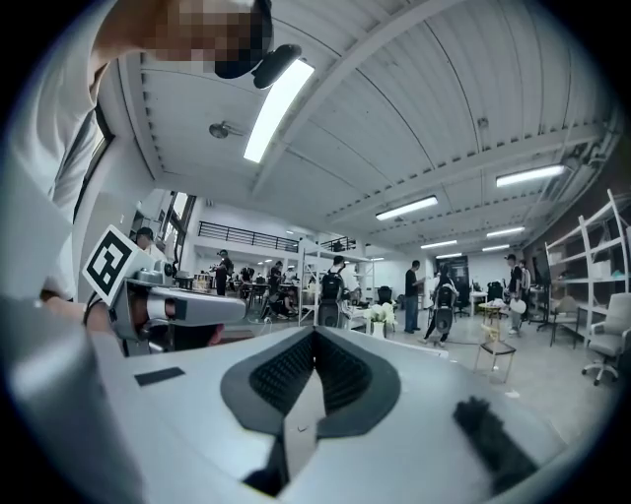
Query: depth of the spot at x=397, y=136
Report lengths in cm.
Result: 142.3 centimeters.
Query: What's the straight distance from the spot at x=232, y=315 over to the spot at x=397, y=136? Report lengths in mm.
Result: 2264 millimeters.
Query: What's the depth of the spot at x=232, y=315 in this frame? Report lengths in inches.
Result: 5.7 inches.
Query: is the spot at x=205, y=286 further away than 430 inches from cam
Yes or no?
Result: No.
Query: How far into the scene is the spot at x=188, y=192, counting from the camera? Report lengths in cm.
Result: 213.0 centimeters.
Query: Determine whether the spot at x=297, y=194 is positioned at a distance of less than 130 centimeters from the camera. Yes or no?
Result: No.
